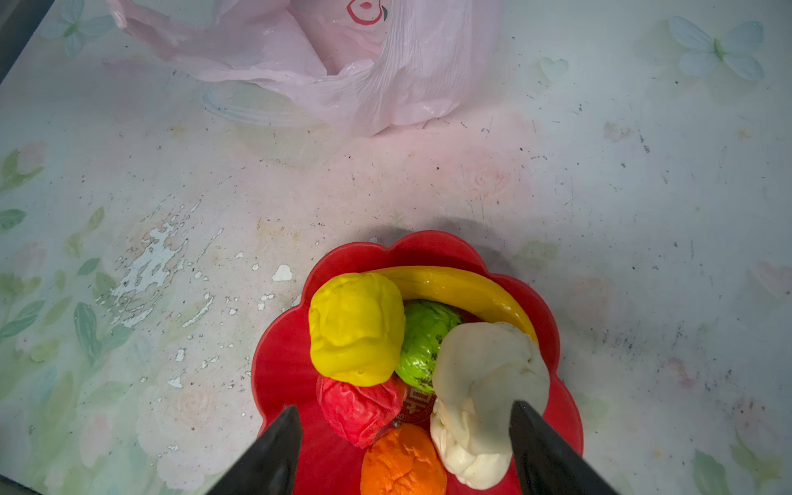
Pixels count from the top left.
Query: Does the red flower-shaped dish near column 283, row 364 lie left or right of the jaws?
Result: The red flower-shaped dish near column 283, row 364? left.
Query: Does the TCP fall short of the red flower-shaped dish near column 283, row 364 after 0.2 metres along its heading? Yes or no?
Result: no
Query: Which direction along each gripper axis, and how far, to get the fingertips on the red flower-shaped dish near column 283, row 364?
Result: It's 0.102 metres left, 0.098 metres down and 0.117 metres forward.
